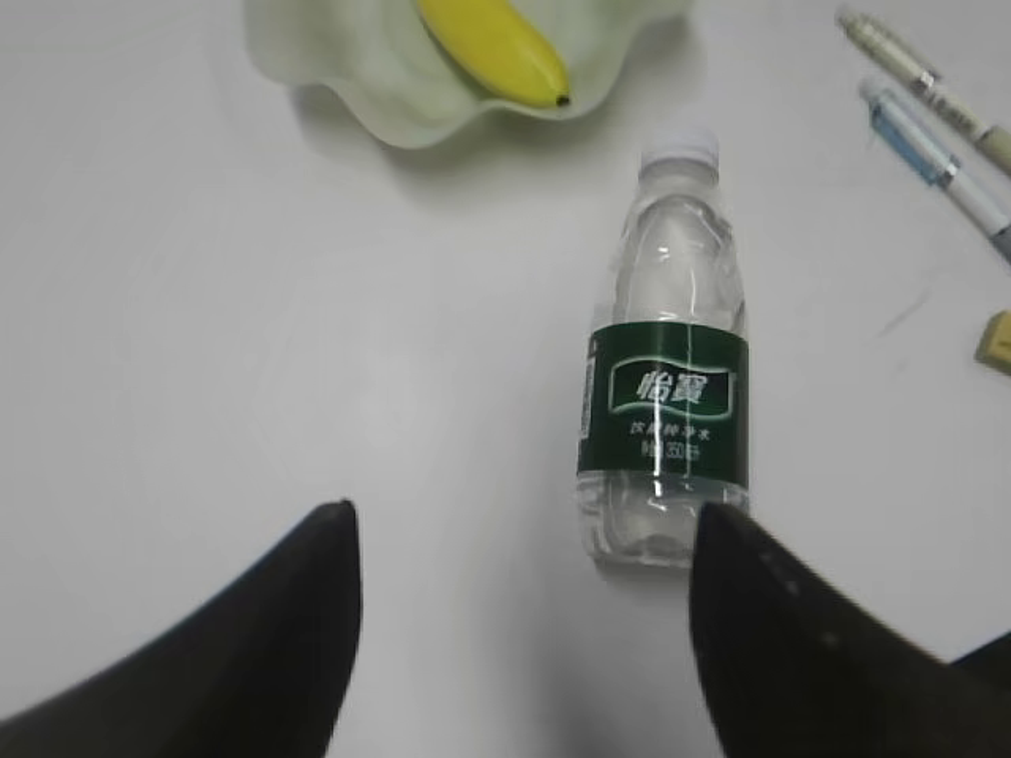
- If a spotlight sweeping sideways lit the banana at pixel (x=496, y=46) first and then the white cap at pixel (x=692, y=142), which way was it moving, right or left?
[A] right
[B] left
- [A] right
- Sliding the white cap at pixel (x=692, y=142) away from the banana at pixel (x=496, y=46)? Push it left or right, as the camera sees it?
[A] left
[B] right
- [B] right
